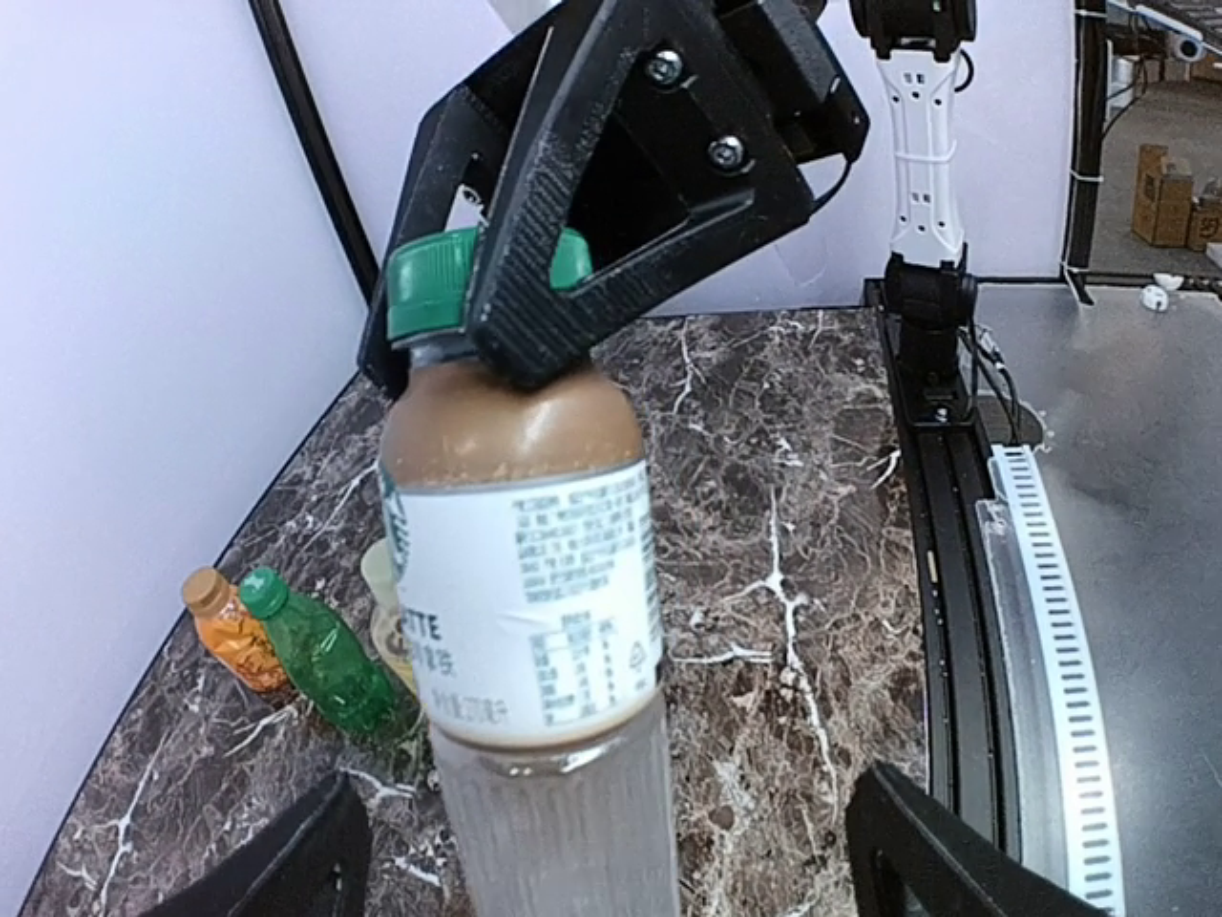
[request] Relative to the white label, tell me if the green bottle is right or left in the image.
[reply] Left.
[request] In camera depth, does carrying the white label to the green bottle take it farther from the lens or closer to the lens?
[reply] Farther.
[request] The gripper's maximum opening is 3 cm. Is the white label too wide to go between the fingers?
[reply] Yes.
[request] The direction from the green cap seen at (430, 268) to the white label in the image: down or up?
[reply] Down.
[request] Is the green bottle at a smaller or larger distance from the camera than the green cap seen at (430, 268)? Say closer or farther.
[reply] Farther.
